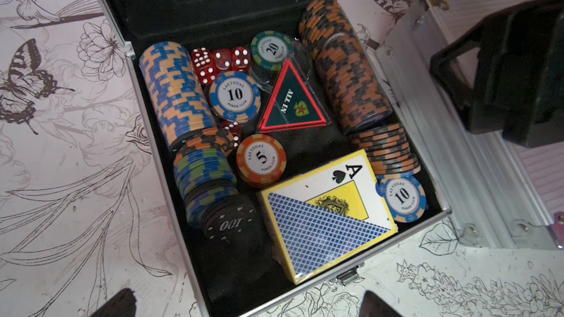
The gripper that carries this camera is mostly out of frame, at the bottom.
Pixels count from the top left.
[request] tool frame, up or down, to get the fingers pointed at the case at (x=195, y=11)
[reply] up
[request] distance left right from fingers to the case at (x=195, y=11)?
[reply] left: 0.043 meters
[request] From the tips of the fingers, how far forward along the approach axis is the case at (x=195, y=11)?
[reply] 0.153 meters
